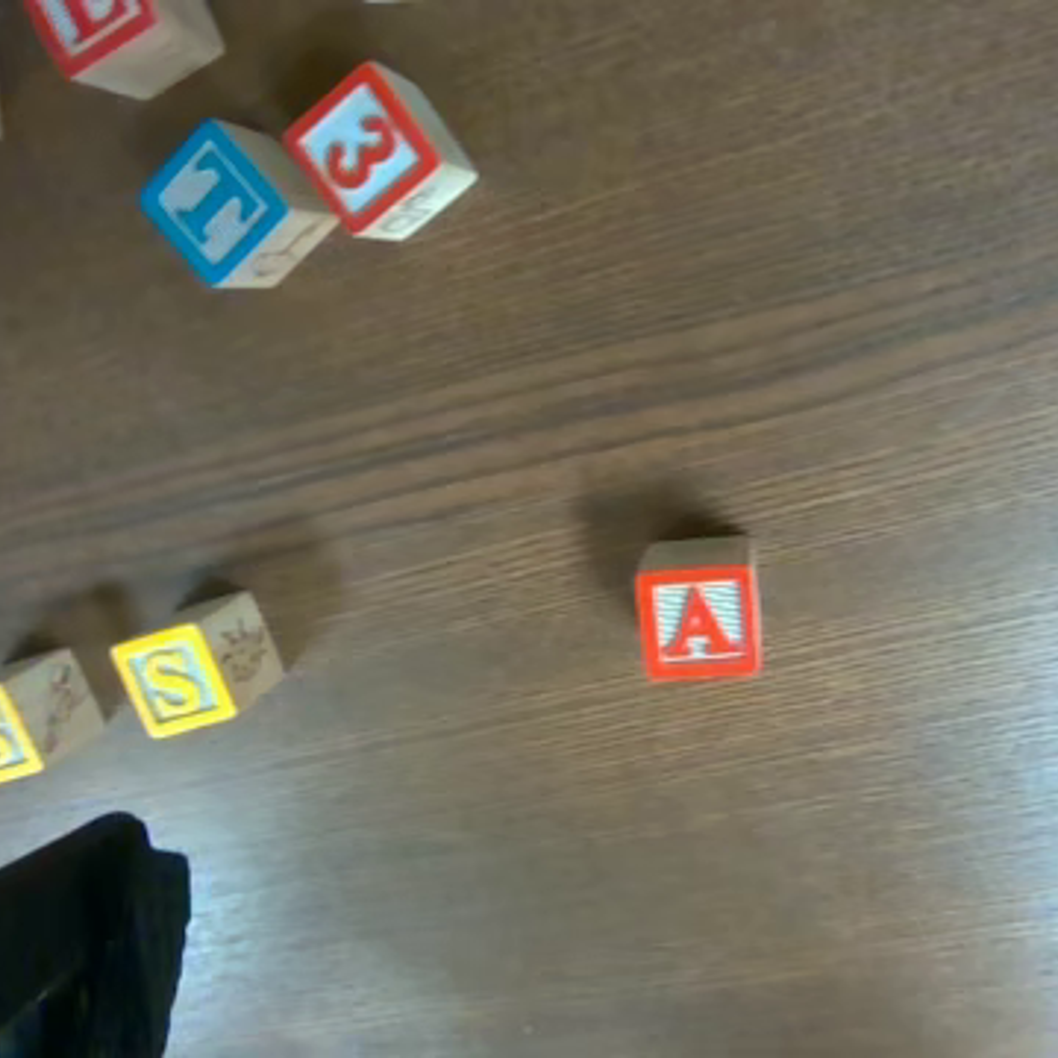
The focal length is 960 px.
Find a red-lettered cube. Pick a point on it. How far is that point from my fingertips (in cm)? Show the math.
Where the fingertips would meet: pixel (624, 875), depth ≈ 9.5 cm
Red-lettered cube: pixel (383, 160), depth ≈ 23.4 cm
Ahead = object depth - fingertip depth = 23.4 - 9.5 = 13.9 cm
Right of the fingertips ≈ -6.0 cm
Down from the fingertips ≈ -12.5 cm
Distance = √(ahead² + right² + down²) = √(13.9² + (-6.0)² + (-12.5)²) = 19.6 cm
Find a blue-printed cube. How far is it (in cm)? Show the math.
Position in the image: (233, 204)
Opposite edges: (188, 256), (286, 158)
Apparent span = √((286 - 188)² + (256 - 158)²) = 139 px
Real span ≈ 3.6 cm
Distance from the camera = focal length · real span / apparent span = 960 · 3.6 / 139 = 24.9 cm
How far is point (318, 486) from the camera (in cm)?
28.9
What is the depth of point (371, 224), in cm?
23.9
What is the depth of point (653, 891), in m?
0.306
